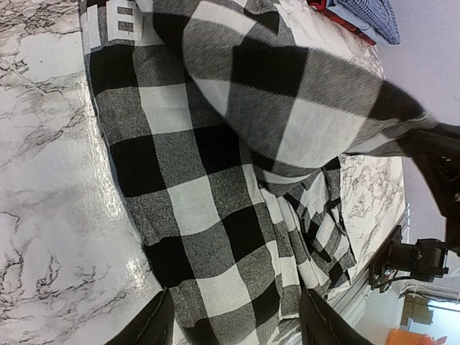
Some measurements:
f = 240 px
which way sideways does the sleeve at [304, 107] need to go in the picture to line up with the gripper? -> left
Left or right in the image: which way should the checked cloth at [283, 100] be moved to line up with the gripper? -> left
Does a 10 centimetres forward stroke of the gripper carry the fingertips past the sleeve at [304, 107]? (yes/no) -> yes
